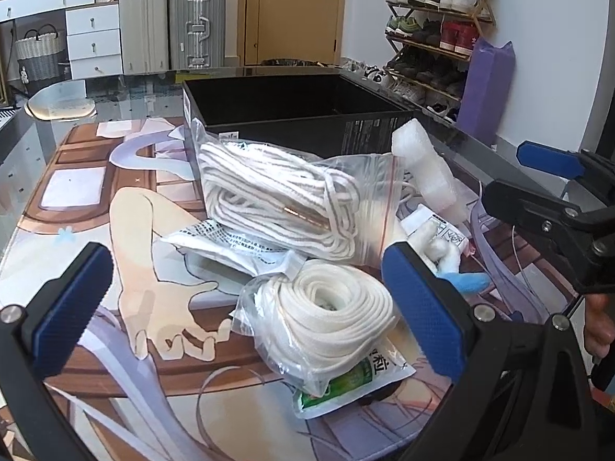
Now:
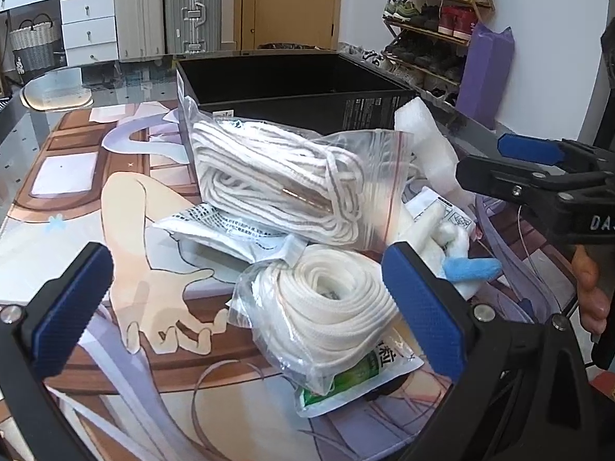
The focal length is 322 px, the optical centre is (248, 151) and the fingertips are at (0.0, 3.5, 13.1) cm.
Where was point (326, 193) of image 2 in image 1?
[324, 211]
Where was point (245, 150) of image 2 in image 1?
[248, 171]
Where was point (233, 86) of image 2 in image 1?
[238, 107]
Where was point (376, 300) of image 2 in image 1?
[370, 311]
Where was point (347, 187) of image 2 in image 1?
[344, 206]
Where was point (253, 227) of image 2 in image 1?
[255, 243]
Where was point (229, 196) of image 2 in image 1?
[233, 213]
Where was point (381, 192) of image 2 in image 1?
[376, 210]
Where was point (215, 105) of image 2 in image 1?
[221, 127]
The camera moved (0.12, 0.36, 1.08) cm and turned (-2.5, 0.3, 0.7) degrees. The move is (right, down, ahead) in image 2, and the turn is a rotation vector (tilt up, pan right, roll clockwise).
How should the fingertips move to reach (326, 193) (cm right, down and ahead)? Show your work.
Same point in image 1: (324, 211)
Lens distortion: small
Without the rotation = (324, 211) rotated by (2.5, -0.3, -0.7) degrees = (322, 196)
Shift in x = 322 − 326 = -4 px, too small to triangulate
Depth by eye ≈ 14.1 cm
Right of the camera = (x − centre x) × depth ÷ focal length = (326 − 248) × 14.1 ÷ 322 = 3.4 cm
Down from the camera = (y − centre y) × depth ÷ focal length = (193 − 151) × 14.1 ÷ 322 = 1.8 cm
From the fingertips = (right, down, depth) − fingertips = (3.4, 1.8, 14.1) − (0.0, 3.5, 13.1) = (3.4, -1.7, 1.0) cm
Would the fingertips close on that exact spot? maybe
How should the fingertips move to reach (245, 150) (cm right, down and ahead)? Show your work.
Same point in image 1: (248, 171)
Lens distortion: small
Without the rotation = (248, 171) rotated by (2.5, -0.3, -0.7) degrees = (246, 157)
Shift in y = 157 − 150 = 7 px, too small to triangulate
Depth by eye ≈ 15.3 cm
Right of the camera = (x − centre x) × depth ÷ focal length = (245 − 248) × 15.3 ÷ 322 = -0.1 cm
Down from the camera = (y − centre y) × depth ÷ focal length = (150 − 151) × 15.3 ÷ 322 = 0.0 cm
From the fingertips = (right, down, depth) − fingertips = (-0.1, 0.0, 15.3) − (0.0, 3.5, 13.1) = (-0.1, -3.5, 2.2) cm
Would the fingertips close on that exact spot? no
